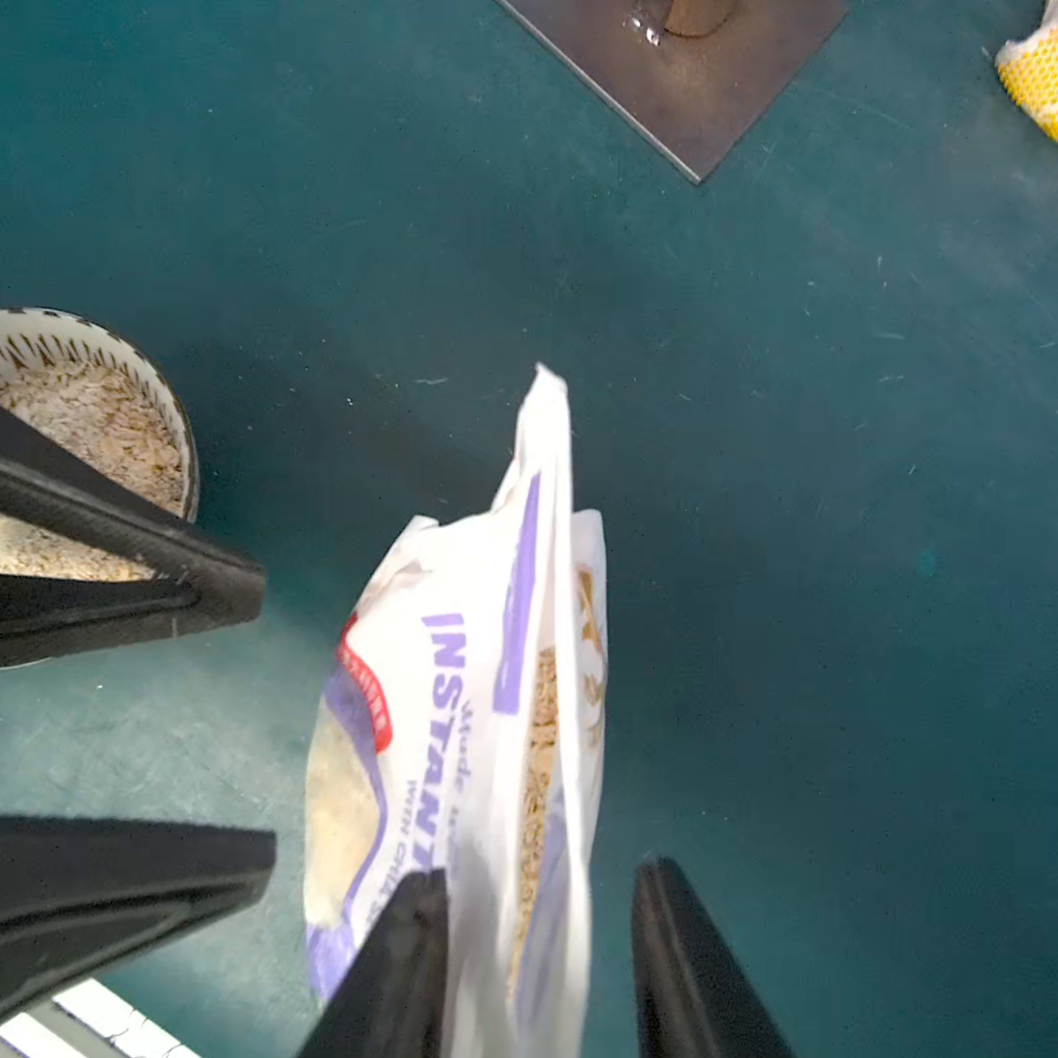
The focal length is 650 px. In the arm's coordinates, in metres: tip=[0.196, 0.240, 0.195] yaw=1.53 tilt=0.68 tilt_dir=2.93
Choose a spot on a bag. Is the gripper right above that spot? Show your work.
Bag: pixel (496, 649)
Where the gripper would land: (522, 924)
Gap right in the image ≈ -0.004 m
Gap up in the image ≈ 0.038 m
Image right, in the arm's axes = (cos(yaw), sin(yaw)) = (cos(1.53), sin(1.53)) = (0.041, 0.999)
Image up, in the arm's axes = (-sin(yaw), cos(yaw)) = (-0.999, 0.041)
Move = gap right × image right + gap up × image up = -0.004 × (0.041, 0.999) + 0.038 × (-0.999, 0.041) = (-0.038, -0.002) m
Goal = tip + move = (0.196, 0.240) + (-0.038, -0.002) = (0.158, 0.238) m
Distance to move = √((-0.038)² + (-0.002)²) = 0.038 m
Lined up (within 0.02 m)? 0.038 ≥ 0.02, so no
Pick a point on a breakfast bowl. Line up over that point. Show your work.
Breakfast bowl: pixel (65, 400)
Where the gripper would land: (522, 924)
Gap right in the image ≈ -0.147 m
Gap up in the image ≈ 0.126 m
Image right, in the arm's axes = (cos(yaw), sin(yaw)) = (cos(1.53), sin(1.53)) = (0.041, 0.999)
Image up, in the arm's axes = (-sin(yaw), cos(yaw)) = (-0.999, 0.041)
Move = gap right × image right + gap up × image up = -0.147 × (0.041, 0.999) + 0.126 × (-0.999, 0.041) = (-0.132, -0.142) m
Goal = tip + move = (0.196, 0.240) + (-0.132, -0.142) = (0.064, 0.098) m
Distance to move = √((-0.132)² + (-0.142)²) = 0.194 m
Already lined up (within 0.02 m)? 0.194 ≥ 0.02, so no
